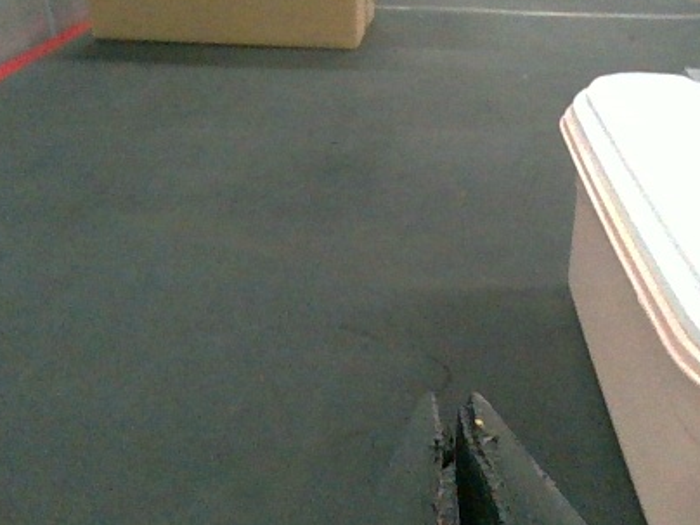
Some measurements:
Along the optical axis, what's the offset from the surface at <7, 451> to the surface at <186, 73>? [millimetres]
637 millimetres
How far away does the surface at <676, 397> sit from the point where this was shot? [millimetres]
287 millimetres
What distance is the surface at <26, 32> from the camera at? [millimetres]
1175 millimetres
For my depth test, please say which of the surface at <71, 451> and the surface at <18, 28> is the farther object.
the surface at <18, 28>
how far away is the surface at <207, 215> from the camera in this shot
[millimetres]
662 millimetres
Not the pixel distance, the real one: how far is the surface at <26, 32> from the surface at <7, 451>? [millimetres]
967 millimetres
